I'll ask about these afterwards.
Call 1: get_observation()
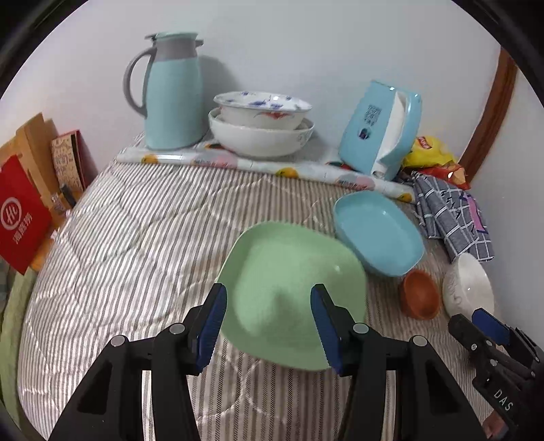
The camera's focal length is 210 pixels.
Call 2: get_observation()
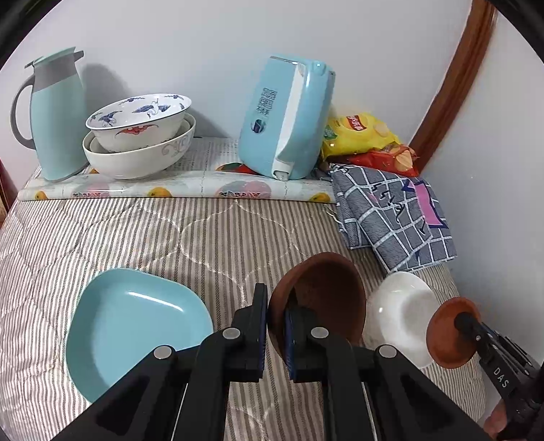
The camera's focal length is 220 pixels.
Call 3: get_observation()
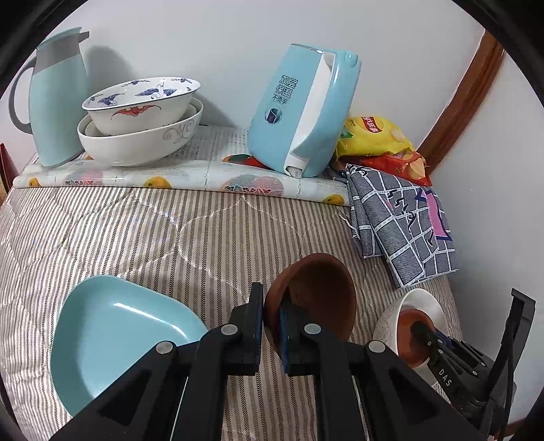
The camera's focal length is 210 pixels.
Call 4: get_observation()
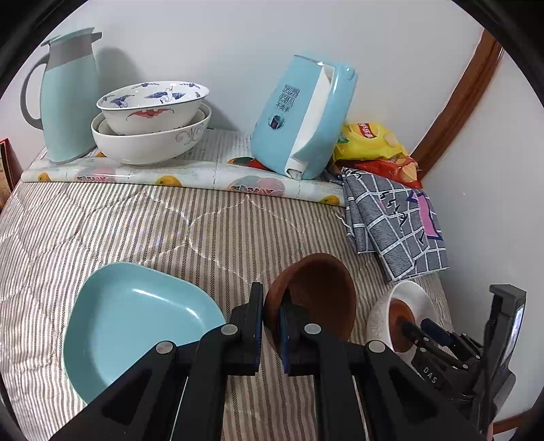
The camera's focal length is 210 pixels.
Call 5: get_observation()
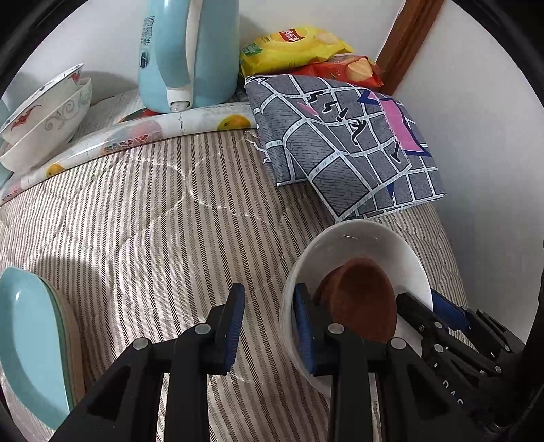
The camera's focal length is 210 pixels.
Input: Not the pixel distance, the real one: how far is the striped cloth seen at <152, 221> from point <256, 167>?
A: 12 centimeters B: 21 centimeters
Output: A
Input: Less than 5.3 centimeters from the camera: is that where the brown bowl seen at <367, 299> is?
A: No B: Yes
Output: A
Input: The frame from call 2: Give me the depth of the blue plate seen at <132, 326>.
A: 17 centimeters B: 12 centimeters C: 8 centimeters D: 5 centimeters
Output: A
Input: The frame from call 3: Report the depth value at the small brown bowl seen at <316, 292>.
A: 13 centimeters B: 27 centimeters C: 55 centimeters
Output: A
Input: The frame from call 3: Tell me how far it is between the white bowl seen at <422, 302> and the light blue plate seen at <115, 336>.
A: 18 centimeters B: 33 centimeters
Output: B
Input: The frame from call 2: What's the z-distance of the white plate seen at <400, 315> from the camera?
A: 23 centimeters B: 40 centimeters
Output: A
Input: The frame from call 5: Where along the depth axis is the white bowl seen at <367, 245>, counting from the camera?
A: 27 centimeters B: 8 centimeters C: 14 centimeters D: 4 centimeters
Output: C
